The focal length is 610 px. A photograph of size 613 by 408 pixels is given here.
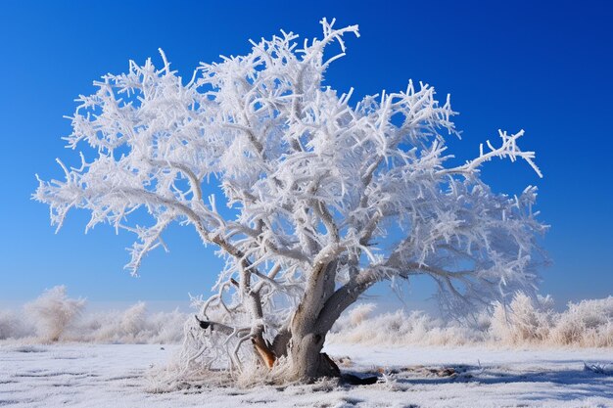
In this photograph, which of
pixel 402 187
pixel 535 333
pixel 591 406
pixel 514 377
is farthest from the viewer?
pixel 535 333

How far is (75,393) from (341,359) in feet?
18.4

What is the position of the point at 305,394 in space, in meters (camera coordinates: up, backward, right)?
(-2.41, -7.70, -0.02)

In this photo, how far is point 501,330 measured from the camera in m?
15.9

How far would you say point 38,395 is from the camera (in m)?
7.96

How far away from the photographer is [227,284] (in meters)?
10.1

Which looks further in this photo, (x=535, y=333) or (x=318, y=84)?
(x=535, y=333)

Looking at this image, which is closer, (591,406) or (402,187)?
(591,406)

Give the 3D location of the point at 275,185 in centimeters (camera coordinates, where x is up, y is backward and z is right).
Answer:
(24, -800, -40)

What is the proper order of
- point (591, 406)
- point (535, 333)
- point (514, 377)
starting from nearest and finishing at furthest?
point (591, 406) → point (514, 377) → point (535, 333)

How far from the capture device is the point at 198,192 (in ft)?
30.4

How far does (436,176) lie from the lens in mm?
8125

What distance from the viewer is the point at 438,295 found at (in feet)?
32.6

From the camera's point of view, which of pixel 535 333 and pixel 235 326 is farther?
pixel 535 333

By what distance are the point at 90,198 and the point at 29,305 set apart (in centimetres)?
1188

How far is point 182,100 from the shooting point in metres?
8.86

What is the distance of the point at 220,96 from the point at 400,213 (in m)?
3.24

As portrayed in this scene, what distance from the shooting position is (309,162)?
7.22 meters

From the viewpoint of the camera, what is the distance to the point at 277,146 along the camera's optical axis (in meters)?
9.50

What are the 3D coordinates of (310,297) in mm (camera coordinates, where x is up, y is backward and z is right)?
(-1355, -8781, 63)

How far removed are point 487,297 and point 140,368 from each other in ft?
21.3

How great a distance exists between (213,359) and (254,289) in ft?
4.13

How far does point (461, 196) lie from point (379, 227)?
125cm
